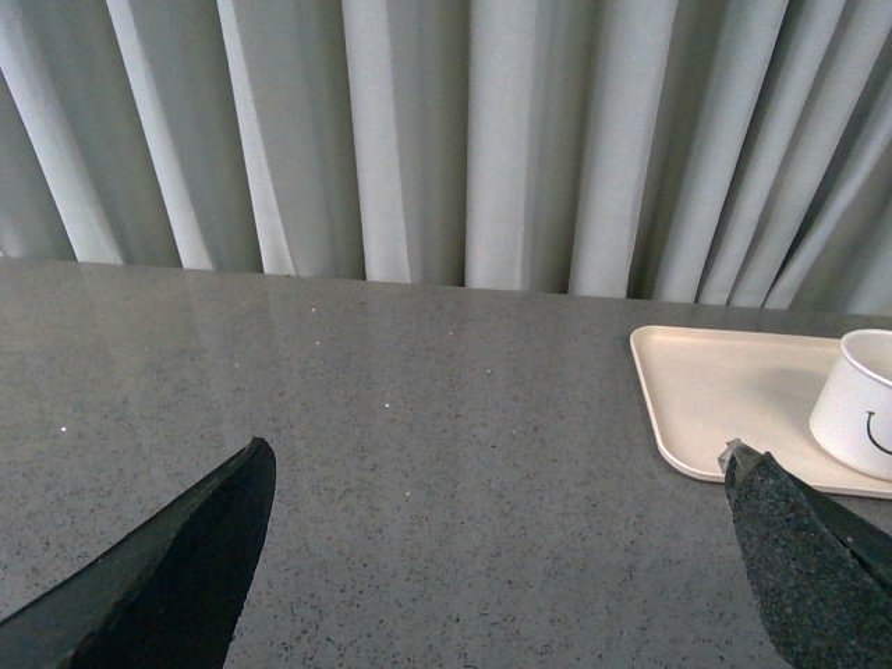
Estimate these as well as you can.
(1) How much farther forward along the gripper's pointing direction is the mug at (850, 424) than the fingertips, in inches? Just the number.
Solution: 9.7
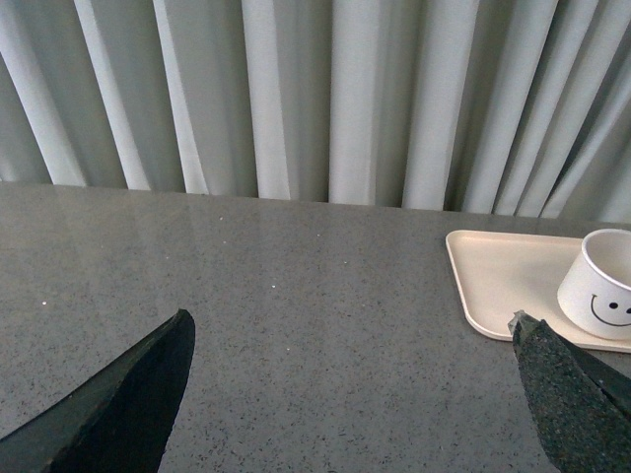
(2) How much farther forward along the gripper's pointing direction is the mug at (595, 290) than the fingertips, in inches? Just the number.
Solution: 10.0
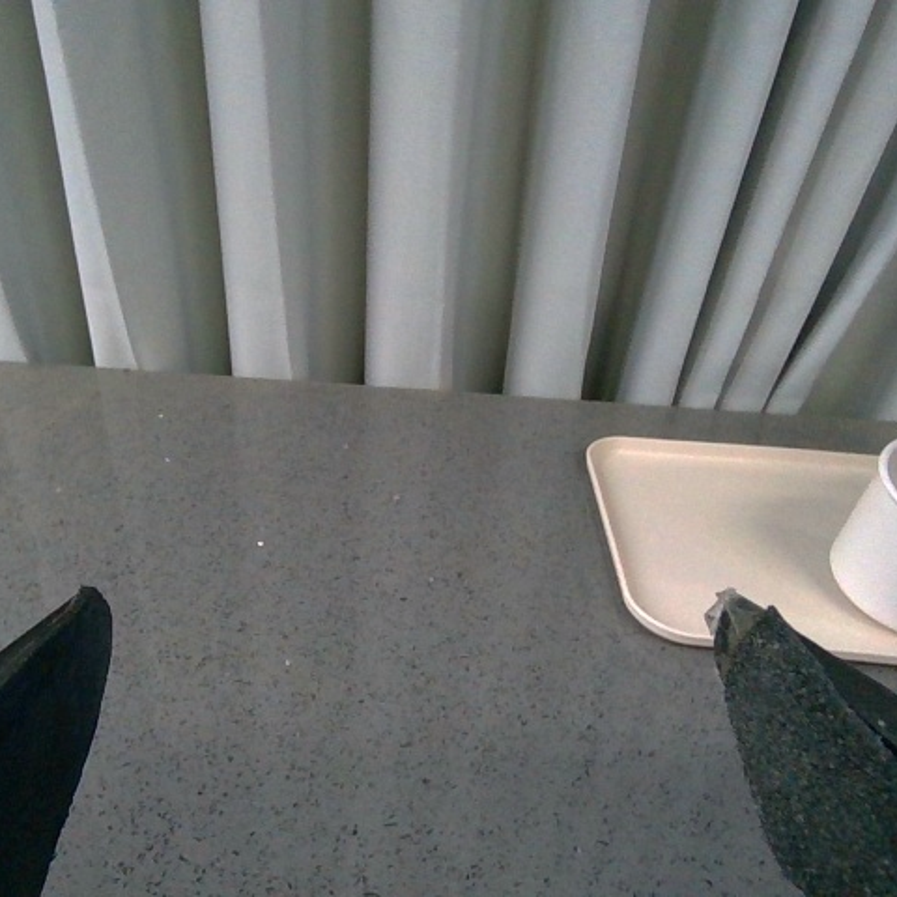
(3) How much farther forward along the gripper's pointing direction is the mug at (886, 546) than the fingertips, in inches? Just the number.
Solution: 9.8
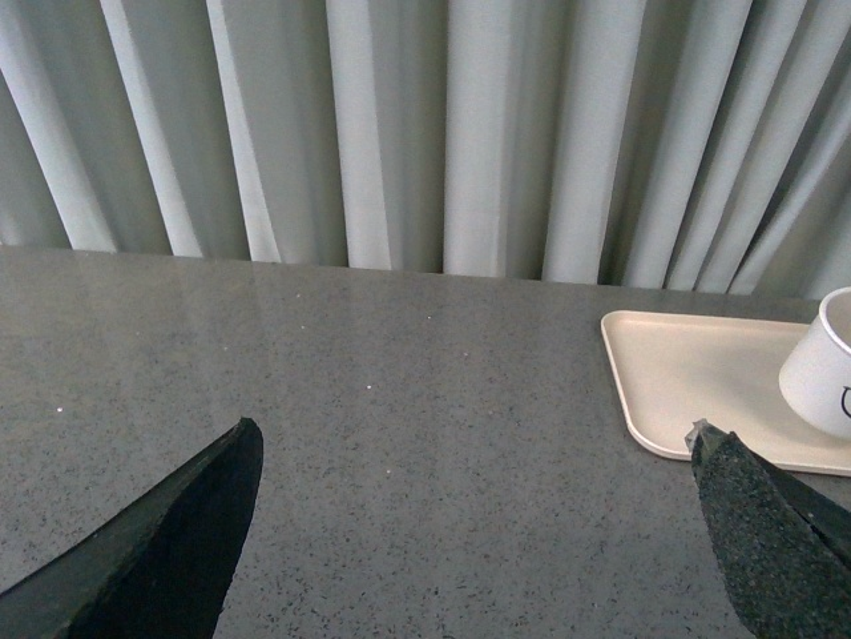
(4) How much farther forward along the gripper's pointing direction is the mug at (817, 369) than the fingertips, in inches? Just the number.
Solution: 9.8
